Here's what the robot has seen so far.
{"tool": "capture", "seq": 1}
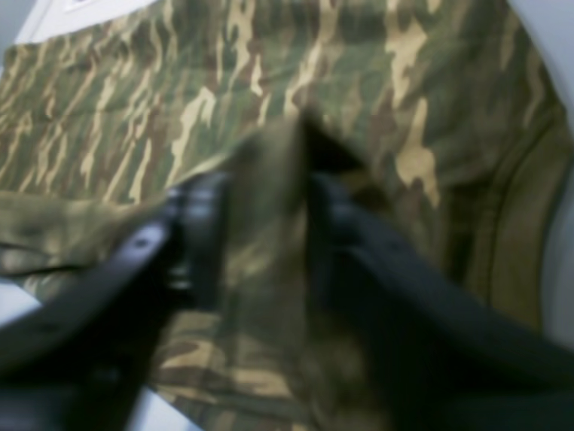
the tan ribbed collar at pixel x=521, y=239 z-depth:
15.5 cm
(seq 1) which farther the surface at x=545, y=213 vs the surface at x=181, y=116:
the surface at x=181, y=116
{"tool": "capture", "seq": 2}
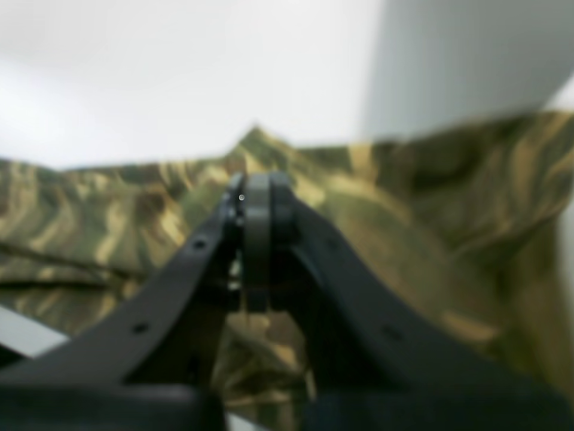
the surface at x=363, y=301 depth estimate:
6.8 cm
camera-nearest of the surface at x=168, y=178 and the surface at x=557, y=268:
the surface at x=557, y=268
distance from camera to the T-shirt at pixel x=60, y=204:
28.2 cm
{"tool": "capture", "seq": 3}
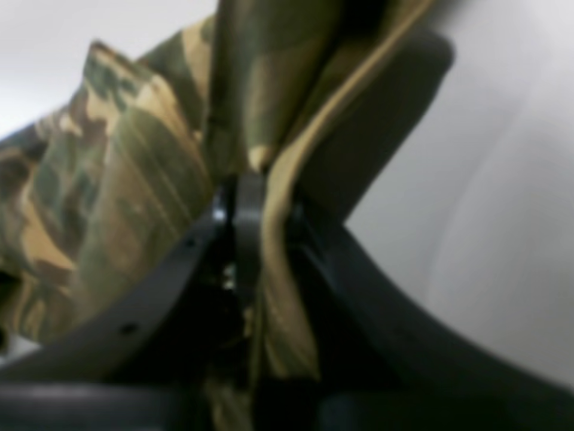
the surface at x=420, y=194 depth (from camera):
12.9 cm
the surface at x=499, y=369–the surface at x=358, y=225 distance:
8.2 cm
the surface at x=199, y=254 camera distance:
8.0 cm
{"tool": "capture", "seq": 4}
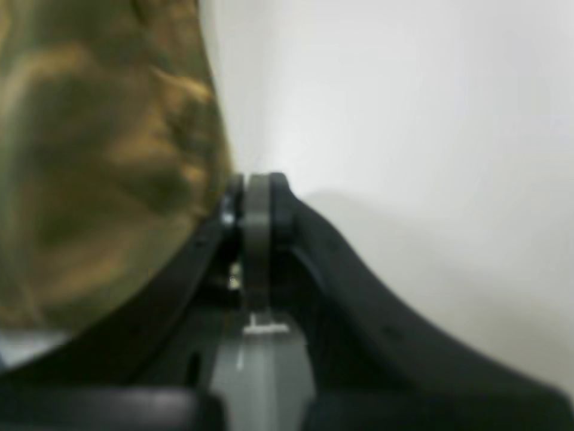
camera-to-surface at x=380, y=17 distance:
11.8 cm
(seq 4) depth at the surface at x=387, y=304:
6.5 cm
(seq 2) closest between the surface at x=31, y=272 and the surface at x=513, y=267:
the surface at x=513, y=267
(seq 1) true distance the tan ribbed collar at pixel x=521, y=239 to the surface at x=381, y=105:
10.5 cm
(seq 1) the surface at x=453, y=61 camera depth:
19.4 cm
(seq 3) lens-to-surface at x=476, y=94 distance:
12.3 cm
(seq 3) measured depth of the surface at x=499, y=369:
5.3 cm
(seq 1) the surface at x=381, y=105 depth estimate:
20.5 cm
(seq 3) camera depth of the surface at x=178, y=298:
6.5 cm
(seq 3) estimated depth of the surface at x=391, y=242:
13.3 cm
